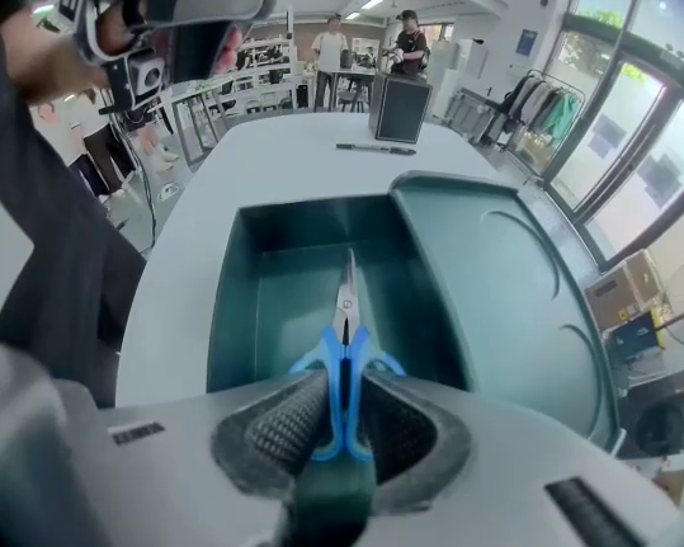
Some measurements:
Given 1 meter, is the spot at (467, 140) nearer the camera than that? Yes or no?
no
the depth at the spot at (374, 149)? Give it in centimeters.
30.2
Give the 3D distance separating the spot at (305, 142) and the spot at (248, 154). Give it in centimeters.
10.7
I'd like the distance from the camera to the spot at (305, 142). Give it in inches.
12.5
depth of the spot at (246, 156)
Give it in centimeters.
29.0
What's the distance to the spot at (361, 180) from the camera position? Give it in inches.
10.0
